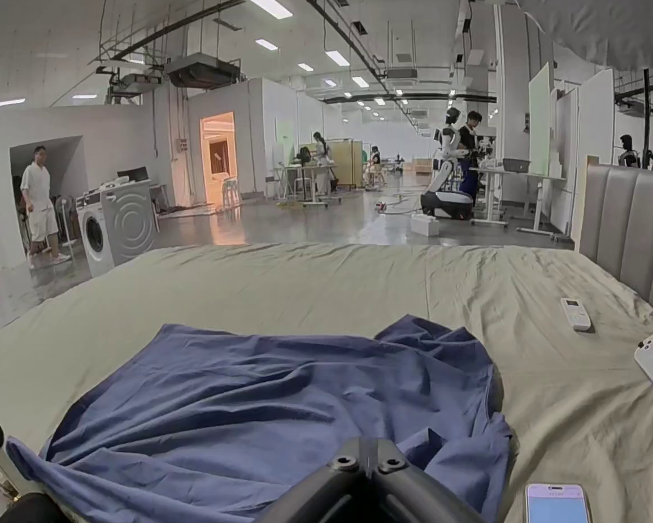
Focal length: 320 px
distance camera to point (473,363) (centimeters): 43
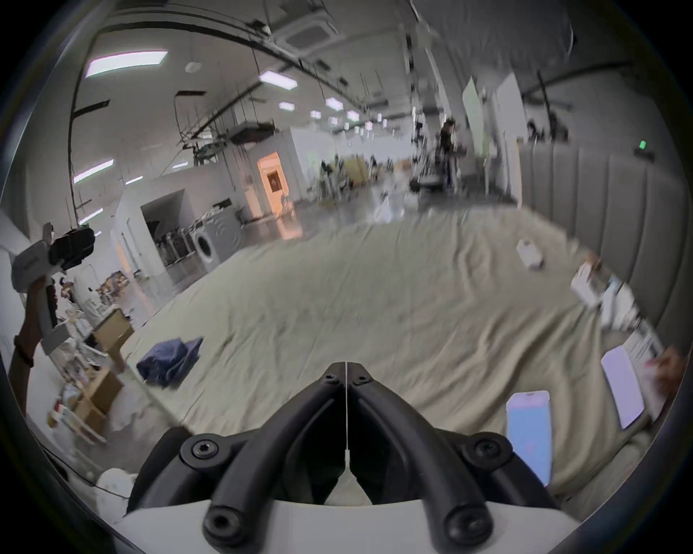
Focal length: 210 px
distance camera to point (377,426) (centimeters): 6
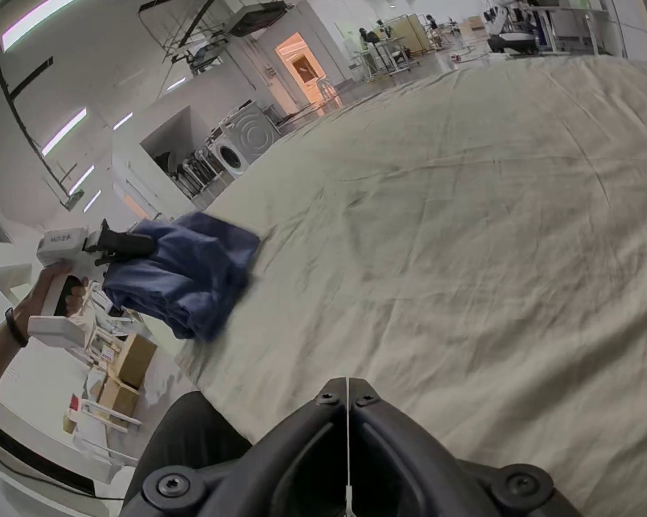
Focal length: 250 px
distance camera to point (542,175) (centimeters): 19
